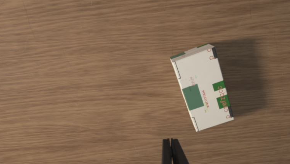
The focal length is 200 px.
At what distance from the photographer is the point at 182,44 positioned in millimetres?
230

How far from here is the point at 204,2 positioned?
0.710 feet

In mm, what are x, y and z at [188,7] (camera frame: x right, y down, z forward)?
(47, -80, 218)

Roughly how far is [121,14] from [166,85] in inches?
3.81

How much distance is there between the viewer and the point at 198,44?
23.0 centimetres

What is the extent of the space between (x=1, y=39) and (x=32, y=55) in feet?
0.119

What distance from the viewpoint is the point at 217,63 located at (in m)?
0.209

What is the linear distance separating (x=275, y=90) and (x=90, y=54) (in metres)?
0.227

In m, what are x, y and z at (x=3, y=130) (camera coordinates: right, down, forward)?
(-0.184, 0.063, 0.267)

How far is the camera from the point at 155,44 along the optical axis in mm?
231

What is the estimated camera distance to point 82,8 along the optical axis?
21.9 cm

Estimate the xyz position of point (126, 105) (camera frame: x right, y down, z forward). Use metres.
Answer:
(-0.022, 0.029, 0.255)

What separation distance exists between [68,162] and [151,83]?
0.533ft

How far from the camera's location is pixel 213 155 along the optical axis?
0.914 ft

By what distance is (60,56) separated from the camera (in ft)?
0.774

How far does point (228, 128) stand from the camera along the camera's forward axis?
0.265 meters
